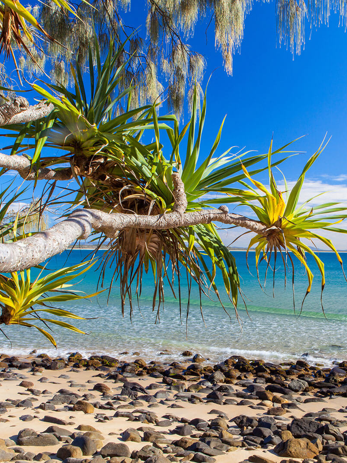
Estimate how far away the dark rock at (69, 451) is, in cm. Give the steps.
Endpoints: (56, 454), (82, 451)
Physical span: about 20.4 cm
Span in pixels = sqrt((82 - 56)^2 + (454 - 451)^2) = 26 px
Focal length: about 400 px
Depth = focal length * physical span / span in pixels = 400 * 20.4 / 26 = 313.8 cm
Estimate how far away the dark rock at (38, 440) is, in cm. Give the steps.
Endpoints: (16, 440), (58, 440)
Physical span: about 35.1 cm
Span in pixels = 58 - 16 = 42 px
Depth = focal length * physical span / span in pixels = 400 * 35.1 / 42 = 334.3 cm
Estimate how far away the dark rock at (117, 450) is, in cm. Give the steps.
Endpoints: (100, 451), (130, 451)
Physical span: about 24.2 cm
Span in pixels = 130 - 100 = 30 px
Depth = focal length * physical span / span in pixels = 400 * 24.2 / 30 = 322.7 cm
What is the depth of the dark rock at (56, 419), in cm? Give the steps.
Endpoints: (41, 419), (68, 424)
Physical span: about 27.0 cm
Span in pixels = sqrt((68 - 41)^2 + (424 - 419)^2) = 27 px
Depth = focal length * physical span / span in pixels = 400 * 27.0 / 27 = 400.0 cm
